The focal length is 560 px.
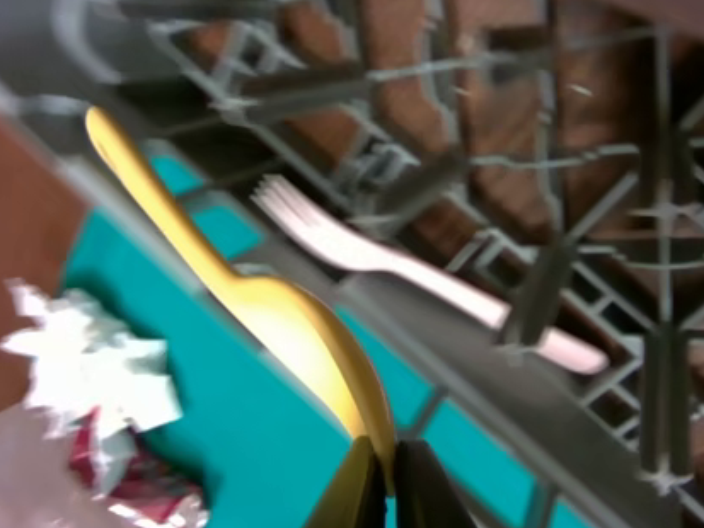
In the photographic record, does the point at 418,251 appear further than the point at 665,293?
Yes

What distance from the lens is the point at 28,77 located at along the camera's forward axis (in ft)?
0.69

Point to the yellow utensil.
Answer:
(232,276)

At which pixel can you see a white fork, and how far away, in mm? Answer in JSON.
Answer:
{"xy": [413, 276], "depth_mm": 213}

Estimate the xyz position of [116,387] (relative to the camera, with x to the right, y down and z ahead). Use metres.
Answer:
(-0.147, 0.078, 0.356)

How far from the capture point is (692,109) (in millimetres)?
172

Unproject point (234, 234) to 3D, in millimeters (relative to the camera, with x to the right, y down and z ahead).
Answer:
(-63, -16, 307)

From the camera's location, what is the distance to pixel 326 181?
24.3 centimetres

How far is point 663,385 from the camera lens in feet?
0.55

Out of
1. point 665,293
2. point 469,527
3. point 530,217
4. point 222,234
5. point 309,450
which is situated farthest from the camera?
point 309,450

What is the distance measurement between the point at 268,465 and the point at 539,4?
0.31 m

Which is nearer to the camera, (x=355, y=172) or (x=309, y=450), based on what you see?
(x=355, y=172)

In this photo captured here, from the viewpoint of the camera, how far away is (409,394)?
0.957 feet

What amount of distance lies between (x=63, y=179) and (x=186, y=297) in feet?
0.38

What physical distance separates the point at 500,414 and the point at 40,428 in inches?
16.52

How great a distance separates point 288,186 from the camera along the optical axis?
0.20 metres

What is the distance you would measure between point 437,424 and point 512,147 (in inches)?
6.10

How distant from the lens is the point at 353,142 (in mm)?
241

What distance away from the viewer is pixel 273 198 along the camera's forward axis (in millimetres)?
201
